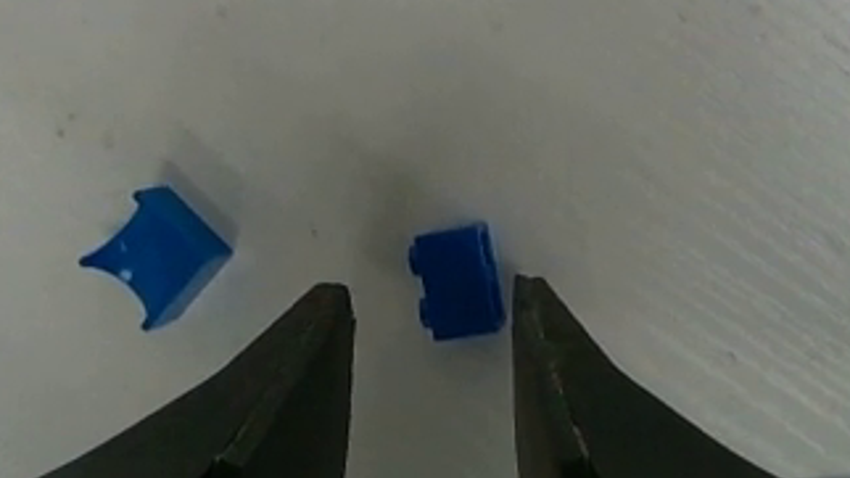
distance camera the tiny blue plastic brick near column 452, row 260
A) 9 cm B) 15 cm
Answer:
B
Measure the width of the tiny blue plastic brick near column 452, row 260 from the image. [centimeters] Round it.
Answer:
1 cm
